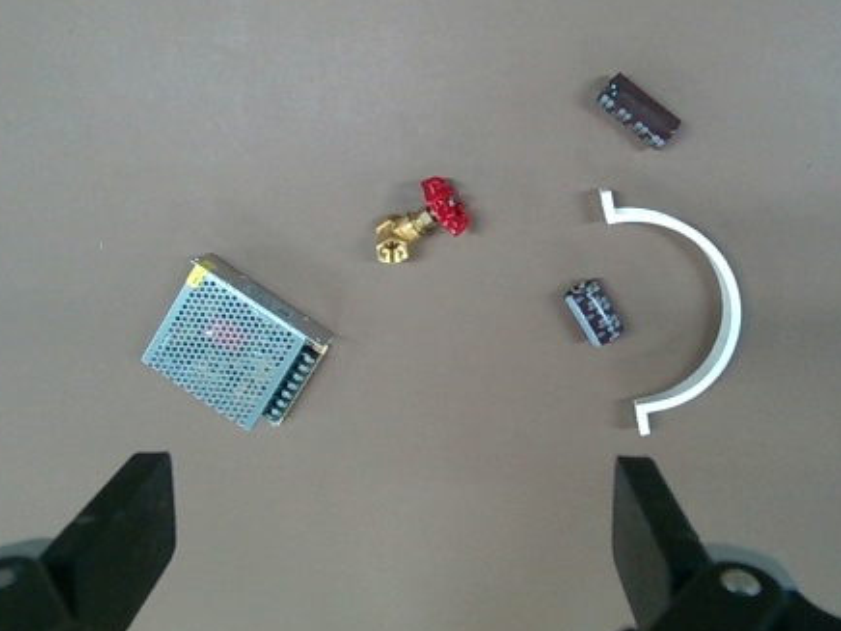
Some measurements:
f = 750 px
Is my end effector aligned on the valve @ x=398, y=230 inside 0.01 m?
no
